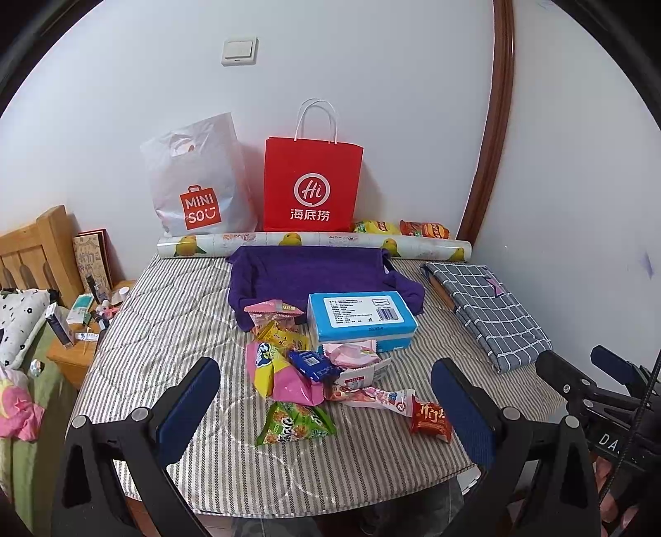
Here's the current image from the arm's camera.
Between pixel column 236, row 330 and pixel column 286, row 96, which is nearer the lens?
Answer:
Pixel column 236, row 330
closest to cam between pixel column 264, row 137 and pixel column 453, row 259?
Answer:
Pixel column 264, row 137
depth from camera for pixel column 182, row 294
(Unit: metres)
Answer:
About 0.441 m
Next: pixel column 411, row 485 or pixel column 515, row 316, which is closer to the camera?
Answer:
Pixel column 411, row 485
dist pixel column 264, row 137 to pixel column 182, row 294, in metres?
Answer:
About 0.439 m
